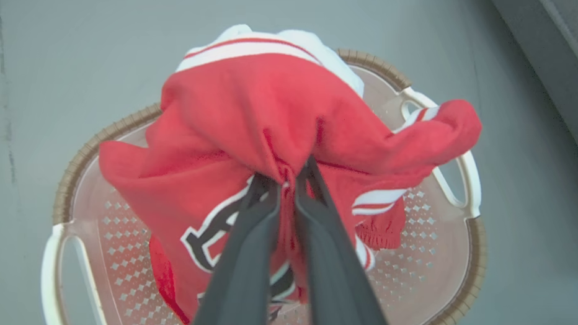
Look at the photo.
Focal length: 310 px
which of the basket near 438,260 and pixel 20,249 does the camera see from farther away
Pixel 20,249
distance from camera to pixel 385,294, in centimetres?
28.1cm
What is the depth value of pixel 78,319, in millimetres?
335mm
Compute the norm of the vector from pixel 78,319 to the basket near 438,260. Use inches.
14.7in
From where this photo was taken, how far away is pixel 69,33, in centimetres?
40.2cm
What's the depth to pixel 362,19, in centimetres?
43.7cm
